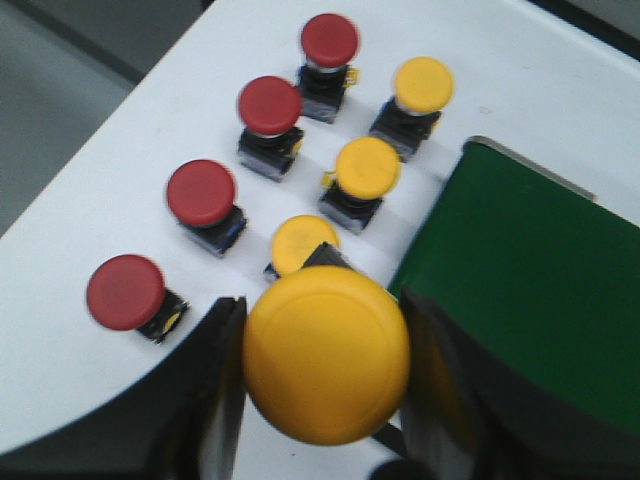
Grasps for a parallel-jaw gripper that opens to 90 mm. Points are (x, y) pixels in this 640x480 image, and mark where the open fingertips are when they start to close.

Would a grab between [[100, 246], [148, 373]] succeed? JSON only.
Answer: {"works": true}

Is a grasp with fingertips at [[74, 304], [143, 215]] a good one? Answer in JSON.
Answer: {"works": false, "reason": "slips"}

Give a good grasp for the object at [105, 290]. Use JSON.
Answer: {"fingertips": [[105, 350], [171, 254]]}

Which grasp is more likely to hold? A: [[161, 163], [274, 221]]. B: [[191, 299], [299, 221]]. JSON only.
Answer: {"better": "A", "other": "misses"}

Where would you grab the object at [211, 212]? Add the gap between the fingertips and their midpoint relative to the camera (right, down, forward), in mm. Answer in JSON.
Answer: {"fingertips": [[160, 227], [255, 191]], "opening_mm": 60, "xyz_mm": [-68, -5, 296]}

